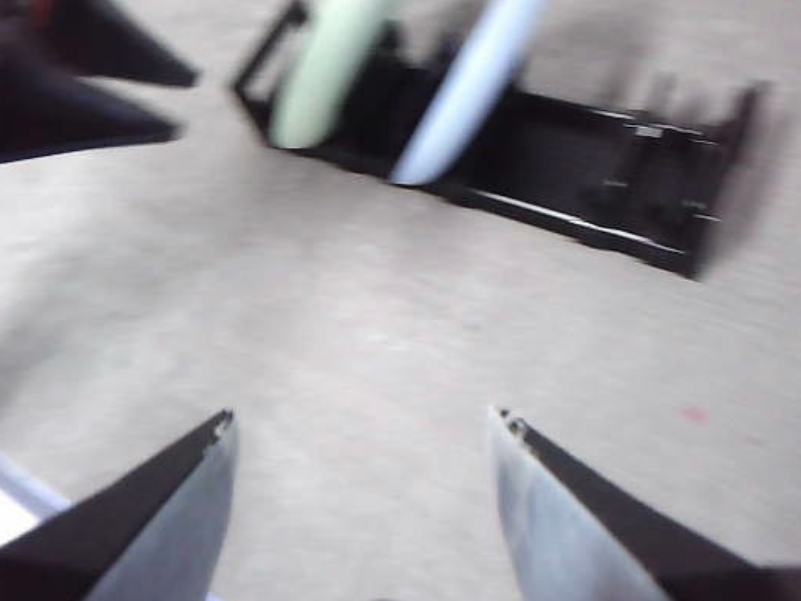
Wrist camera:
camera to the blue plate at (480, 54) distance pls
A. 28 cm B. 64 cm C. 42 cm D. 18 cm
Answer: C. 42 cm
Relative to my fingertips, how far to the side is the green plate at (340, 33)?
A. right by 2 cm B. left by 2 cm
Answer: B. left by 2 cm
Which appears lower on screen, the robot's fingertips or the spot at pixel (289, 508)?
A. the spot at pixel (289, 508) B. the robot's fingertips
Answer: A. the spot at pixel (289, 508)
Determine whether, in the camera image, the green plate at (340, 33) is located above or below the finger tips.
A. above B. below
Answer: A. above
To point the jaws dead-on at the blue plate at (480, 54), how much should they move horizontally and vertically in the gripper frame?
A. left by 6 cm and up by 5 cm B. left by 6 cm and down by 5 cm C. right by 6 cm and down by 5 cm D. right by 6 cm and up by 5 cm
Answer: D. right by 6 cm and up by 5 cm
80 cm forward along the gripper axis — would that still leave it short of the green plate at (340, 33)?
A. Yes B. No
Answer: B. No
